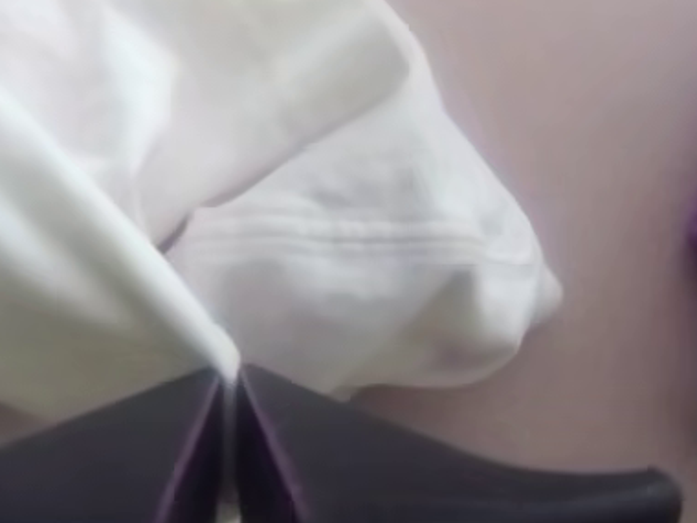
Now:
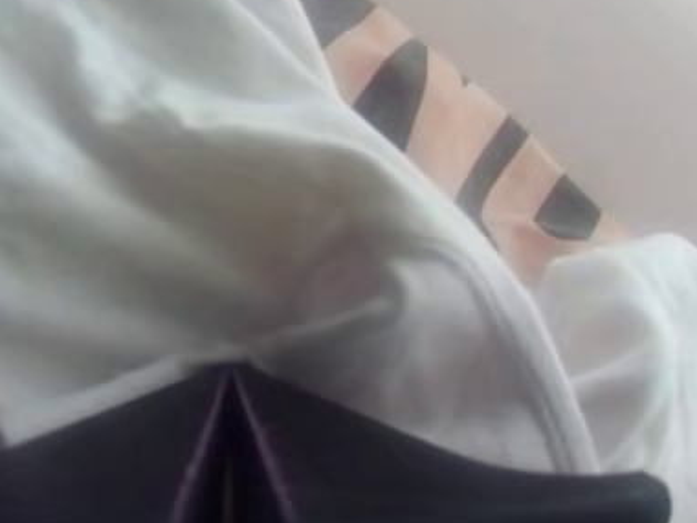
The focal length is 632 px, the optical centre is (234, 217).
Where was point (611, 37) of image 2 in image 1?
out of view
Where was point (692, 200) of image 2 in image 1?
out of view
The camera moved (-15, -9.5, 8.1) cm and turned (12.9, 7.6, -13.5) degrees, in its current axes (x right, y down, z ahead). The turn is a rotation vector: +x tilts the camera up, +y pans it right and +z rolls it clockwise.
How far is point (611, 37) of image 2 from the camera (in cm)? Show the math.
Same point in image 1: out of view, so can't triangulate
Depth: about 20.8 cm
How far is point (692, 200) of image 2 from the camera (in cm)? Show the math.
Same point in image 1: out of view, so can't triangulate
Depth: about 17.8 cm
